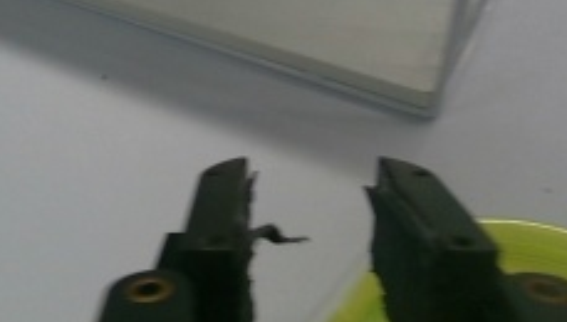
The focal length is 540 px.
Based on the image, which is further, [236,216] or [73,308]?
[73,308]

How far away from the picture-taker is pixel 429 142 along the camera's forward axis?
0.773 ft

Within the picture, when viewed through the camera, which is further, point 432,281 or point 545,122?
point 545,122

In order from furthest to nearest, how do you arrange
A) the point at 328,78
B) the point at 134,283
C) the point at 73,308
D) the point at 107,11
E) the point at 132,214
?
the point at 107,11 → the point at 328,78 → the point at 132,214 → the point at 73,308 → the point at 134,283

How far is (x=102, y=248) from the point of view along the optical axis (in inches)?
8.39

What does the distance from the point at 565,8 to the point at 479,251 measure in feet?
0.841

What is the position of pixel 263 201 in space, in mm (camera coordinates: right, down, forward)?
(-8, 17, 222)

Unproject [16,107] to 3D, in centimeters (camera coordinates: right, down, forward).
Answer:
(-13.5, -2.7, 26.6)

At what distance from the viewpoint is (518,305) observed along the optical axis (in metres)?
0.067

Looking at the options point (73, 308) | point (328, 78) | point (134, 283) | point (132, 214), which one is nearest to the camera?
point (134, 283)

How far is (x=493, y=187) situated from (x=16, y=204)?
0.201 metres

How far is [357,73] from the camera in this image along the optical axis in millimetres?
244

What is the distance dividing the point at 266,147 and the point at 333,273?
6.7cm

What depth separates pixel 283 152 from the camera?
237 millimetres

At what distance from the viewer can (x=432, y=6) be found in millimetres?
269

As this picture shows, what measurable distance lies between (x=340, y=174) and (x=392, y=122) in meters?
0.037

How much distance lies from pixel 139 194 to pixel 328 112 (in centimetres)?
9.2

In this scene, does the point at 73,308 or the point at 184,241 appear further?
the point at 73,308

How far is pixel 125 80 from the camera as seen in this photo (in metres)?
0.272

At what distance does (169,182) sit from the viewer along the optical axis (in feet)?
0.761

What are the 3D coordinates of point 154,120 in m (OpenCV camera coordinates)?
(-0.061, -0.019, 0.254)

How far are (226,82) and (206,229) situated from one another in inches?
7.65

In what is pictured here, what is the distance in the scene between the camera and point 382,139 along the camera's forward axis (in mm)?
238
